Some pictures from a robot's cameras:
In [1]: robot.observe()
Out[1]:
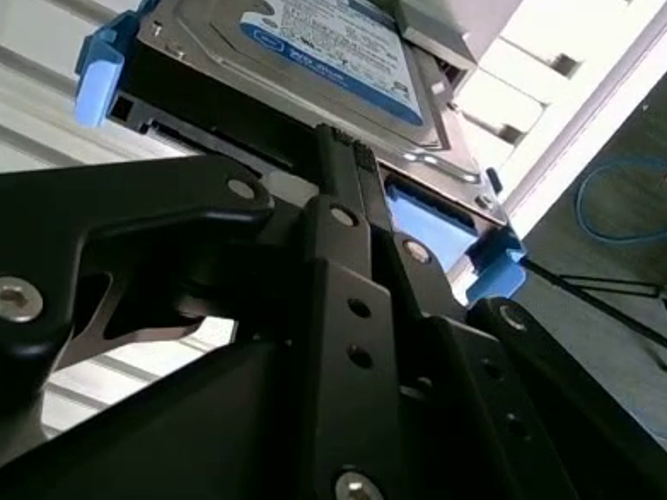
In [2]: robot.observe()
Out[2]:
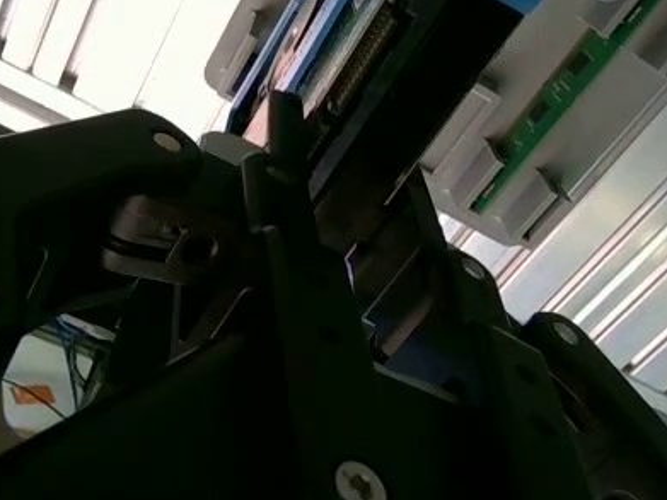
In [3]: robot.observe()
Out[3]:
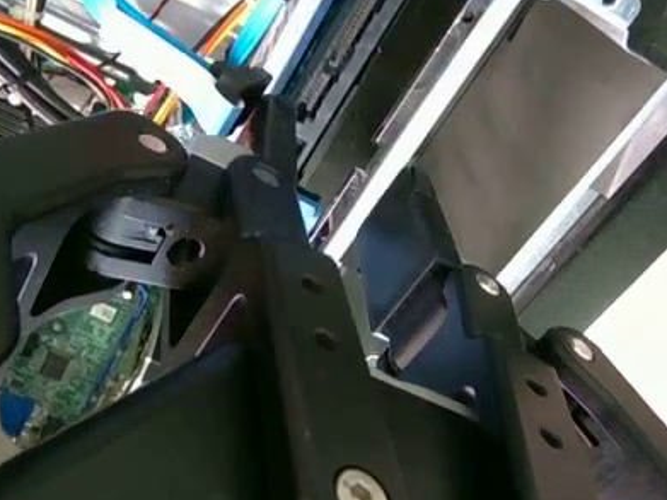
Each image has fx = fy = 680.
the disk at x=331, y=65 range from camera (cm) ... 16.4
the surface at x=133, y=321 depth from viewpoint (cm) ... 37.0
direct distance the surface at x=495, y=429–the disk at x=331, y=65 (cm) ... 10.3
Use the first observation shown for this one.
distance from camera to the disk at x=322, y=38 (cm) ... 20.6
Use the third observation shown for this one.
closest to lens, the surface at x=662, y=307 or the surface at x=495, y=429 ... surface at x=495, y=429
